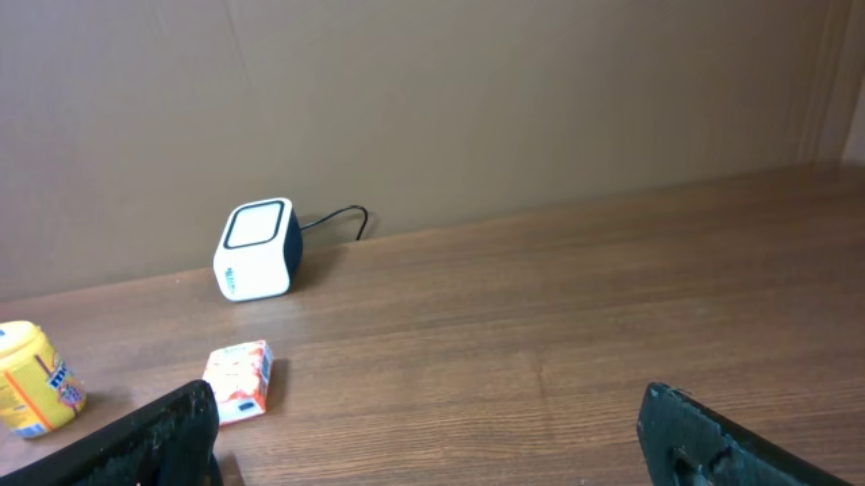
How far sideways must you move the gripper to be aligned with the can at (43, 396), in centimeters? Left by 33.5 cm
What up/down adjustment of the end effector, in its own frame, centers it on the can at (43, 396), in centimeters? Down by 20.7 cm
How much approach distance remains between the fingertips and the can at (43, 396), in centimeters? 21.3 cm
